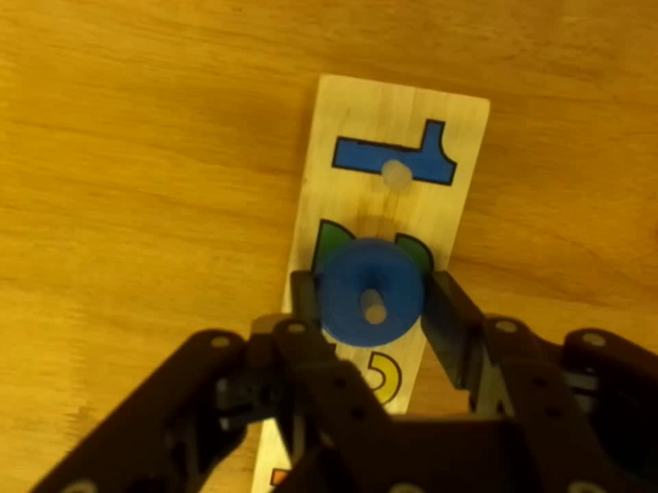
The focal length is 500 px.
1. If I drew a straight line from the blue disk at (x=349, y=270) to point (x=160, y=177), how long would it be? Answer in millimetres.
73 mm.
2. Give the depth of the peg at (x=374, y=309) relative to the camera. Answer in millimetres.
163 mm.
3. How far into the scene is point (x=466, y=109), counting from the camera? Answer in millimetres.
168 mm.
